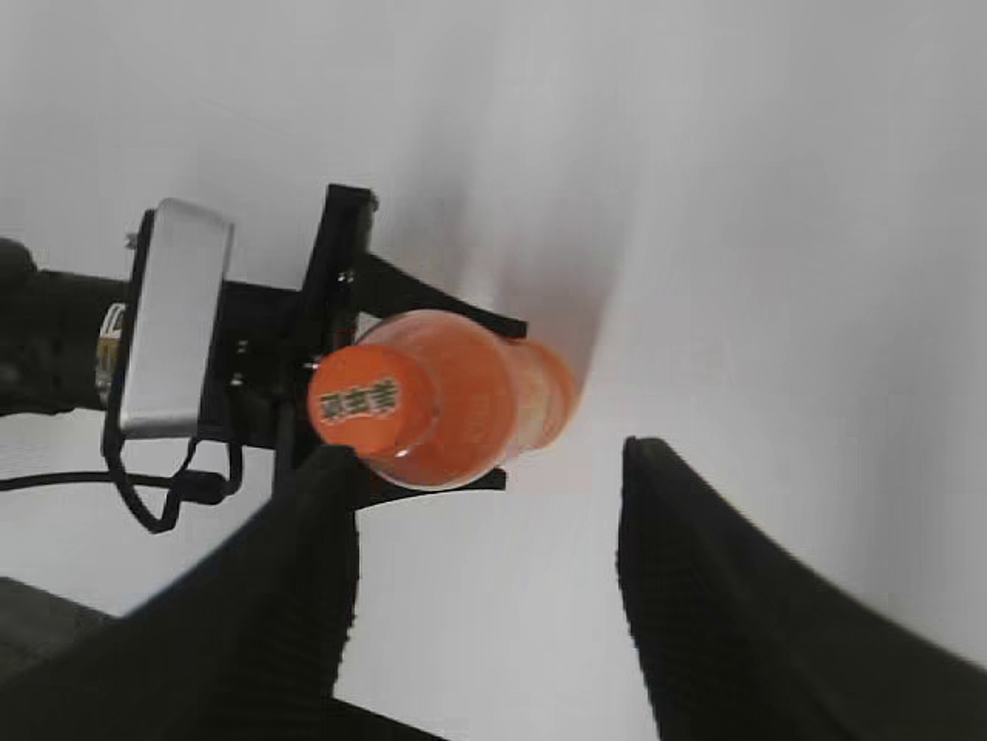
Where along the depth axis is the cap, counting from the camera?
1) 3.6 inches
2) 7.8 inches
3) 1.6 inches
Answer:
2
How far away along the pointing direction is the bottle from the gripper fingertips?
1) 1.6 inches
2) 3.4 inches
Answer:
2
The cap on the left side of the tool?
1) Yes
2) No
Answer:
1
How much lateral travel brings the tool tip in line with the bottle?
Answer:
Left by 0.5 inches.
